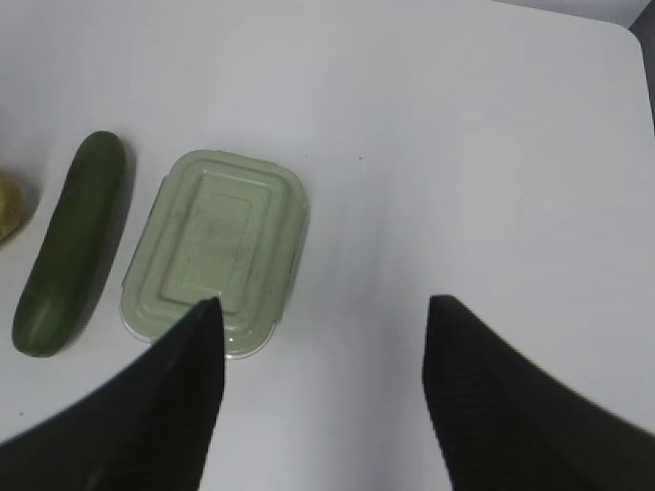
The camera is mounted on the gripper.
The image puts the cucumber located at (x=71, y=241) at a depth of 35.3 cm.
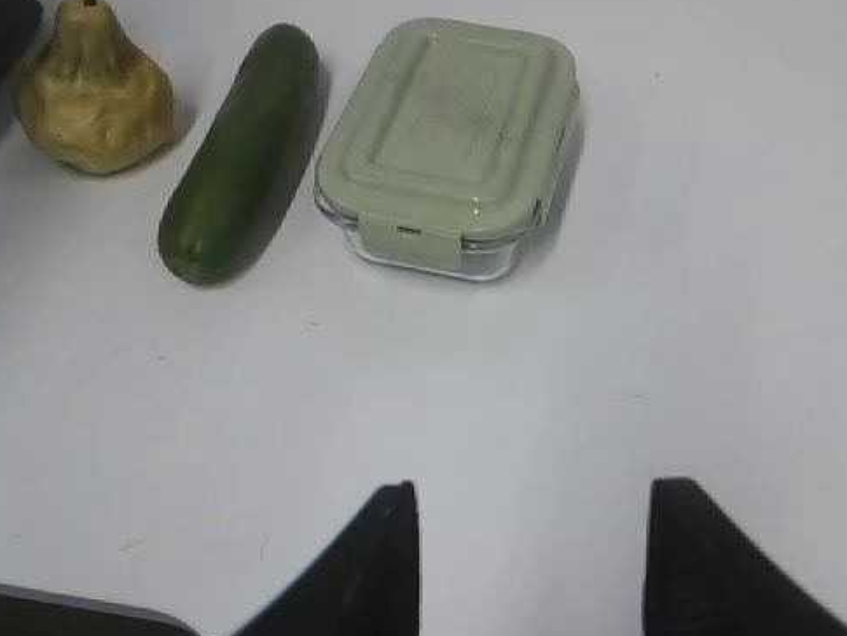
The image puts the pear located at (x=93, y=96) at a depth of 41.5 cm.
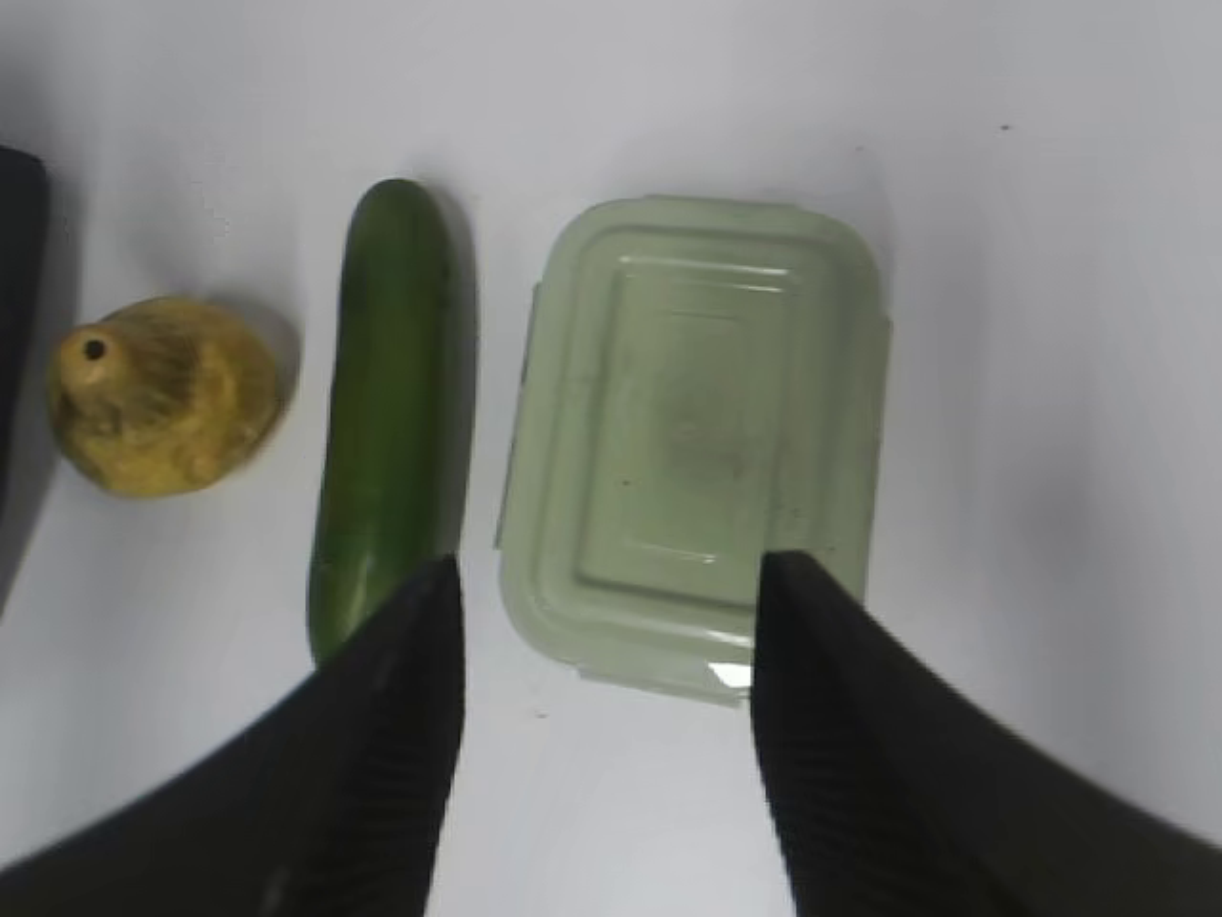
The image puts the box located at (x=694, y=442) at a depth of 26.8 cm.
